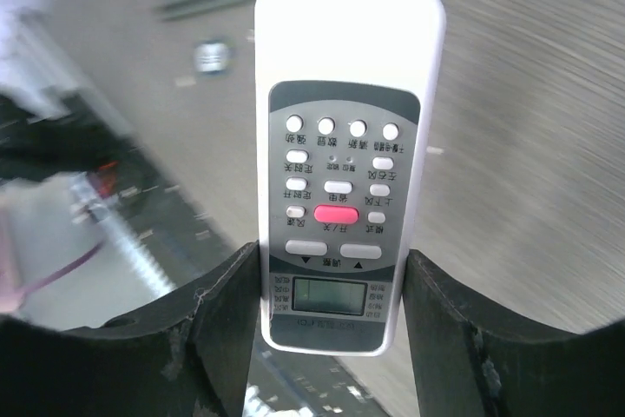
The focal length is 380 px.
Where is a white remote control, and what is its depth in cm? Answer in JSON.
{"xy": [350, 51], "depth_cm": 10.5}
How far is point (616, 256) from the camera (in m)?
0.22
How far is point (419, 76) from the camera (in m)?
0.11
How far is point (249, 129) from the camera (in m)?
0.35
